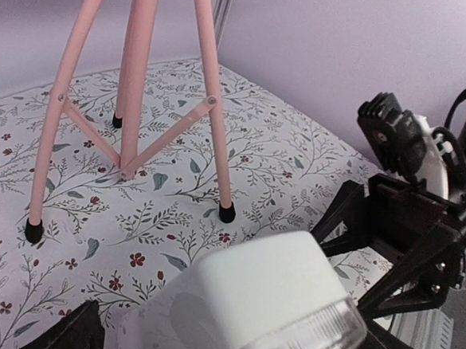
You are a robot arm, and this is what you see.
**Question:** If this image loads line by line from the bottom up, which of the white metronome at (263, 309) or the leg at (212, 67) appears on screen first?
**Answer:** the white metronome

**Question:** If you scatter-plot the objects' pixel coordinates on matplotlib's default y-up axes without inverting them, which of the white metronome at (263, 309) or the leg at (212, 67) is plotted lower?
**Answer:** the leg

